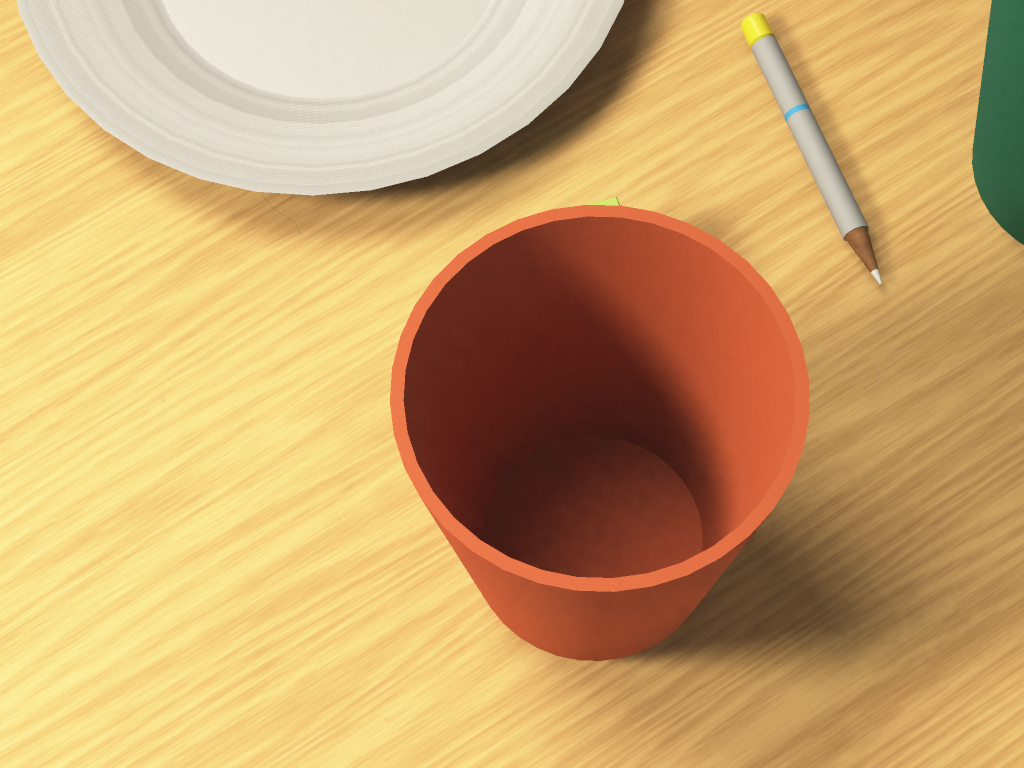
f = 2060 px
### Estimate the camera's range to the cup at column 598, row 420. (in cm)
About 54.3 cm from the camera.

### Looking at this photo, what's the depth of point column 547, row 257 (cm)?
The depth is 47.5 cm.

### The pen at column 810, row 139 — depth (cm)?
Depth: 58.0 cm.

### Which is farther from the spot the photo was taken from, point column 969, row 705 or point column 398, row 409?
It would be point column 969, row 705.

### Please report the distance between the lens and point column 568, row 242. (in cm)
That's 47.1 cm.

### Compute the norm of the vector from the cup at column 598, row 420 to point column 527, row 65. (in cm)
Just about 11.0 cm.

### How far is point column 547, row 257 located from the pen at column 810, row 139 (cm)?
Close to 13.6 cm.

